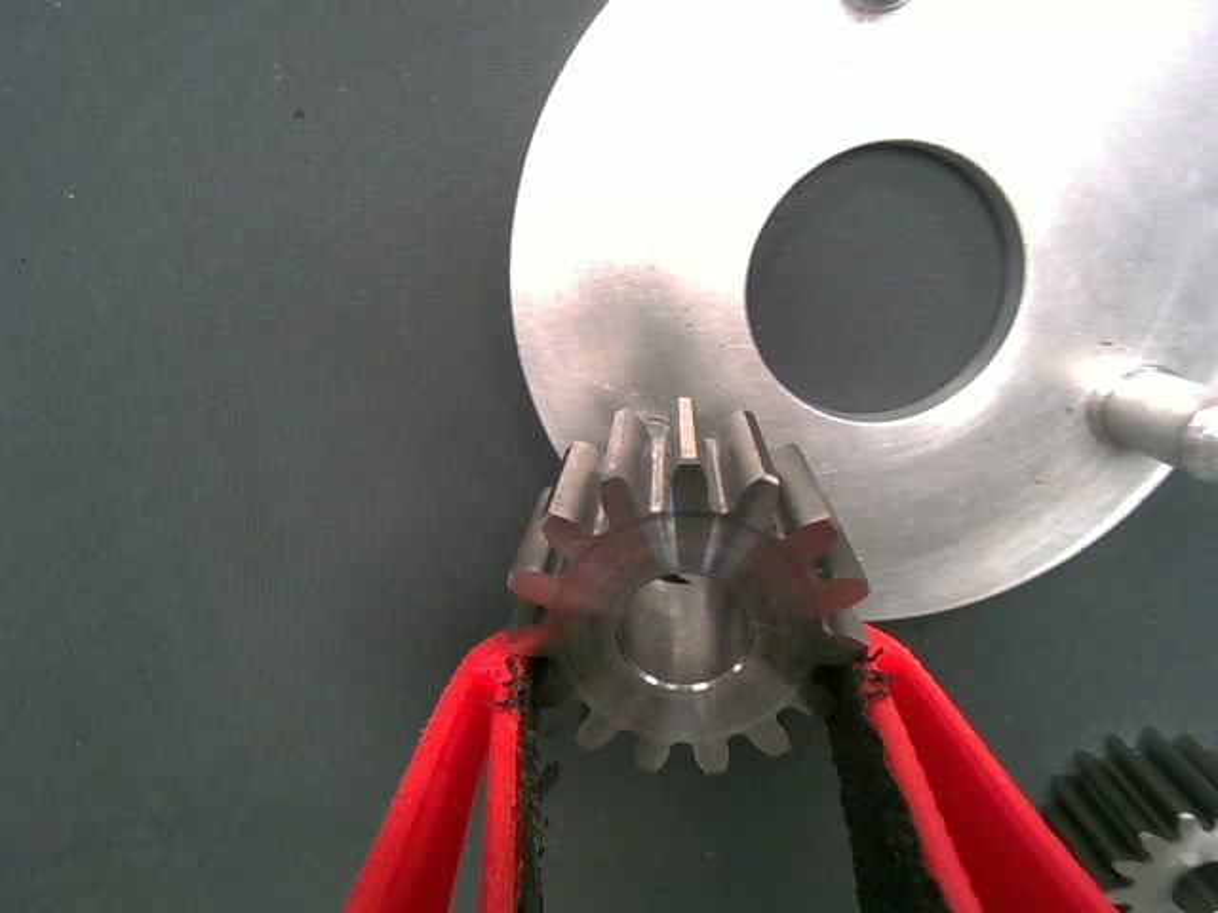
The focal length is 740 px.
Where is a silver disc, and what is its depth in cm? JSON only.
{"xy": [691, 109], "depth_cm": 12.5}
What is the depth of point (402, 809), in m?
0.067
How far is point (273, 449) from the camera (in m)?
0.154
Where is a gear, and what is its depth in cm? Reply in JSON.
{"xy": [687, 562], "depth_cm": 8.0}
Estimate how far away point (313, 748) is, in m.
0.177
